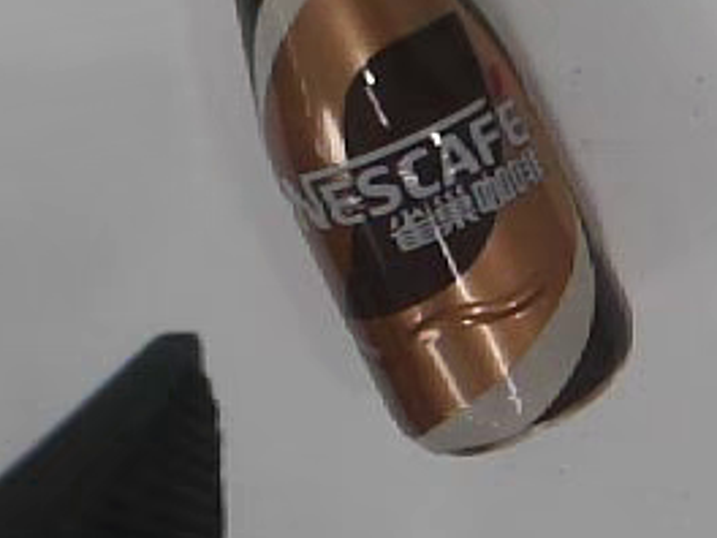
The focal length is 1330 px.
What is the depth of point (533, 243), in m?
0.269
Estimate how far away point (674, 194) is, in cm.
32.4
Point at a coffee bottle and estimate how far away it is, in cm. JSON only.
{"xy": [422, 172], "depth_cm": 26.2}
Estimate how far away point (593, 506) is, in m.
0.335
